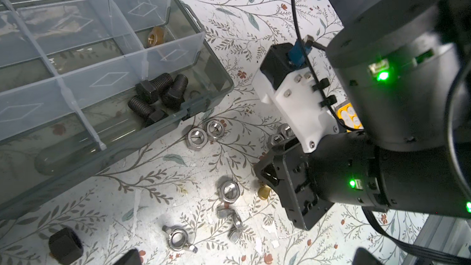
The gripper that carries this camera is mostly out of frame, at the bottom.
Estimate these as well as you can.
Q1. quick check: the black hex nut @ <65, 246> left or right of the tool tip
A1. left

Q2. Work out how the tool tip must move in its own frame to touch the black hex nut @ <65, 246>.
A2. left by 0.141 m, down by 0.058 m, forward by 0.055 m

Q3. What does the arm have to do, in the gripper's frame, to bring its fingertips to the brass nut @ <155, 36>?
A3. left by 0.108 m, up by 0.076 m, forward by 0.224 m

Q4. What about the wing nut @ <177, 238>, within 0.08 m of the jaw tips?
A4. no

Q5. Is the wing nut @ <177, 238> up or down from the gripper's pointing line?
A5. down

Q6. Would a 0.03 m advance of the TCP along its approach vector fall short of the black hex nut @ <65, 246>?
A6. yes

